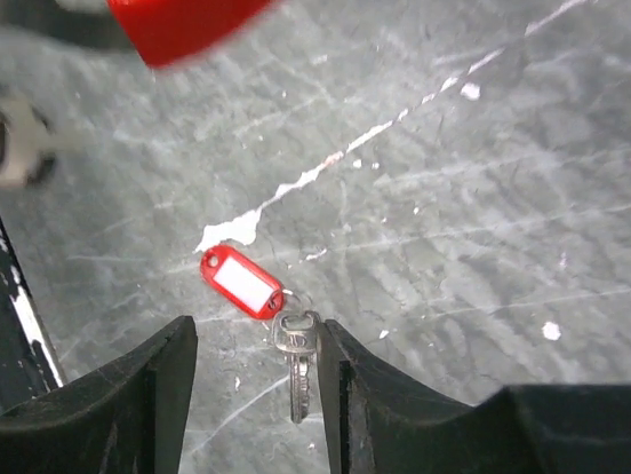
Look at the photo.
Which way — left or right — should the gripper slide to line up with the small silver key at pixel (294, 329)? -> Right.
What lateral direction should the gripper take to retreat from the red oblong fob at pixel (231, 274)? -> Right.
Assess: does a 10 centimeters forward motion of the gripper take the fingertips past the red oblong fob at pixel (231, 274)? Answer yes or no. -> Yes.
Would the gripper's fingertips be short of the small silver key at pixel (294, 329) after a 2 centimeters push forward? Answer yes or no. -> Yes.
